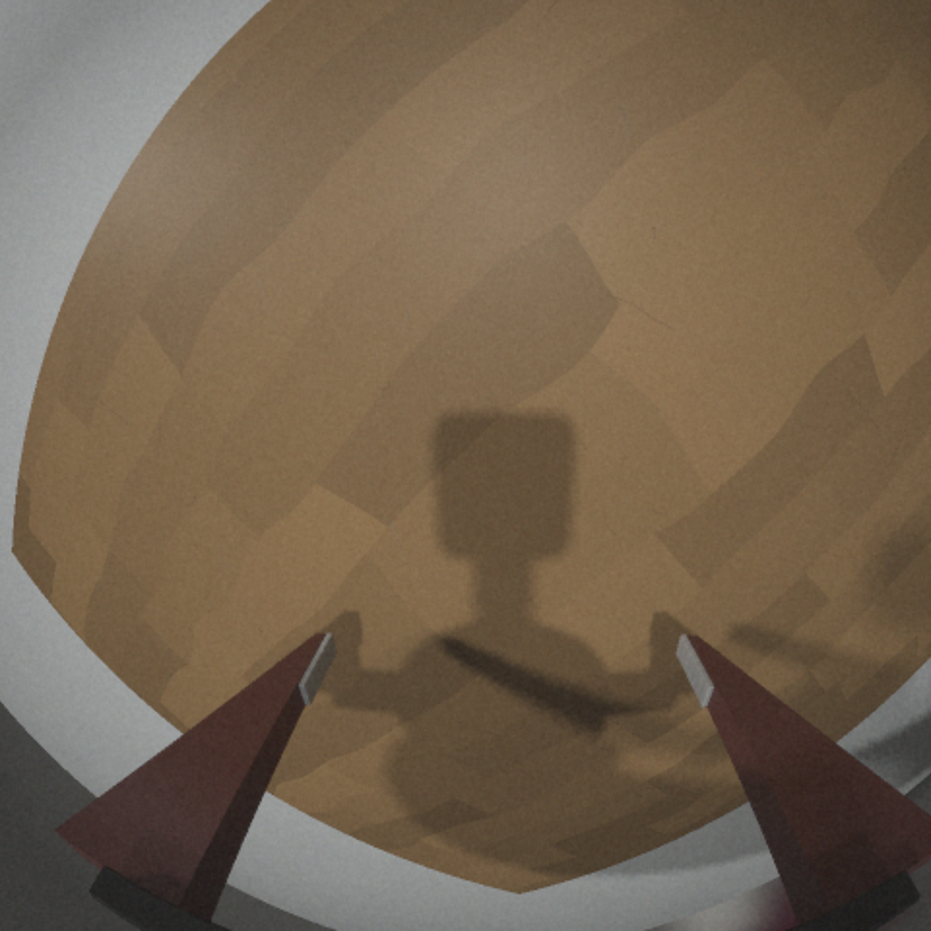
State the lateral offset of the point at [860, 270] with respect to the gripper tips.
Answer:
9.4 cm to the right, roughly.
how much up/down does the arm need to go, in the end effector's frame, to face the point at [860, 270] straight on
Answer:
Looks like 9.3 cm up.
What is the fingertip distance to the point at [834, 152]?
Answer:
Something like 15.3 cm.
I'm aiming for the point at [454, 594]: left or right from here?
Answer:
Left, no doubt.
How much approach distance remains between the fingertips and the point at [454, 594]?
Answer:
Around 2.0 cm forward.
